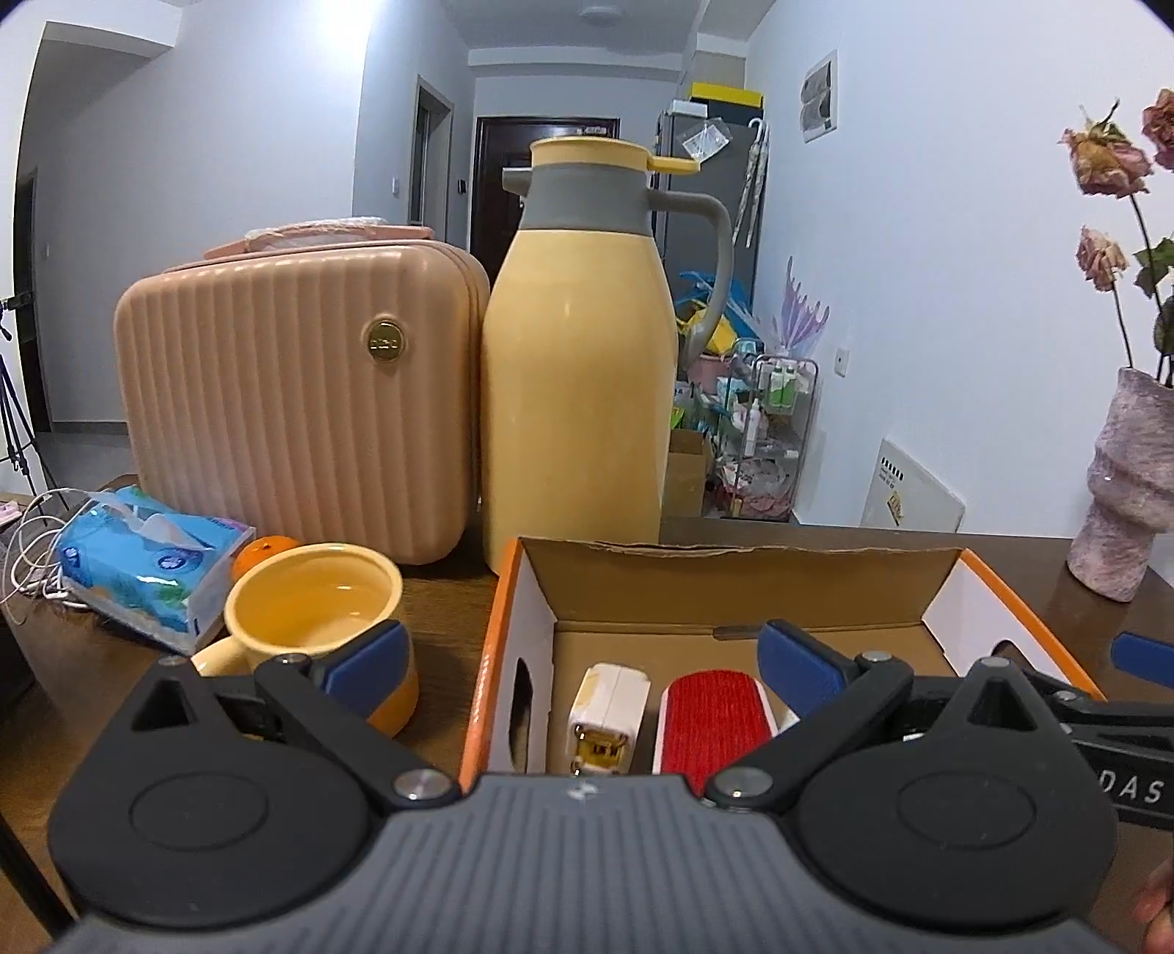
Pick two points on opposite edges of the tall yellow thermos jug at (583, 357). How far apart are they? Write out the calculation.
Physical size ≈ 13.3 cm
Edge pixels: (482, 343), (676, 371)
Size in the image = √((676 - 482)² + (371 - 343)²) = 196 px
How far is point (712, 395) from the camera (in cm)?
240.1
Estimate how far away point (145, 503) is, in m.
0.307
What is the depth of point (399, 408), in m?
0.339
